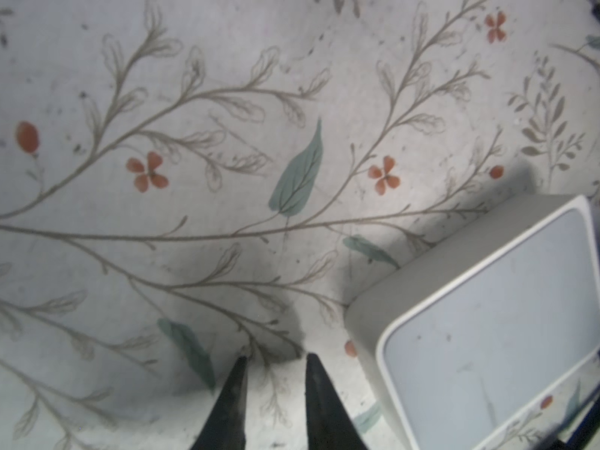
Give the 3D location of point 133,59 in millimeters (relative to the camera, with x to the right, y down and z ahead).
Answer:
(-51, -47, 73)

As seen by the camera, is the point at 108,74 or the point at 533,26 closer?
the point at 108,74

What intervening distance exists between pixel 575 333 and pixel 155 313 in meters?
0.170

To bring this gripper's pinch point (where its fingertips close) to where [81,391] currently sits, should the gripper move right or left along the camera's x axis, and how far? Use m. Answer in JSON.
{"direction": "left", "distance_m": 0.064}

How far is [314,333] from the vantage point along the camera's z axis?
4.11 inches

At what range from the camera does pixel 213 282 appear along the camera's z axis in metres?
0.089

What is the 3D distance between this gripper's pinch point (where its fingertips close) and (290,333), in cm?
1.4

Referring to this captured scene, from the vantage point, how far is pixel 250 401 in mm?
99

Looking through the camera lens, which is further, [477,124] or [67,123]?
[477,124]

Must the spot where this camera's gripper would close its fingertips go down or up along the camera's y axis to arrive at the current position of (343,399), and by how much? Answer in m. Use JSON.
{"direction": "down", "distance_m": 0.020}

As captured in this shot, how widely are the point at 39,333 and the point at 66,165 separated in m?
0.051

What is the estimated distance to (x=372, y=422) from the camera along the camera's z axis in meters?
0.119

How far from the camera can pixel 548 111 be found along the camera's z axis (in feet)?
0.423

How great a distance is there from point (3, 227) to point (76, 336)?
38 mm

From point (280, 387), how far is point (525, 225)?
11.2cm

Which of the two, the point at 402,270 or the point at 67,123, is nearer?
the point at 67,123

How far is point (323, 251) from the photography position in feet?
0.331

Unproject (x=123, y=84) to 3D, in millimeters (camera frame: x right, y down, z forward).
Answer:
(-54, -40, 73)

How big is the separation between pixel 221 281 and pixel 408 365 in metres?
0.073

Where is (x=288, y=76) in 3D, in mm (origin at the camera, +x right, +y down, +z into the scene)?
(-4, -49, 89)

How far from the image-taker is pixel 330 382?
0.080m

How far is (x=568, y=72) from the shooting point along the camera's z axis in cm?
13.0

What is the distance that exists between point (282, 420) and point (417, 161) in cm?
11.5

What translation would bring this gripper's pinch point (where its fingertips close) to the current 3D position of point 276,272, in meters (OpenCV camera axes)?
(0.001, -0.034, 0.002)

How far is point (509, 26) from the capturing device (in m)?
0.116
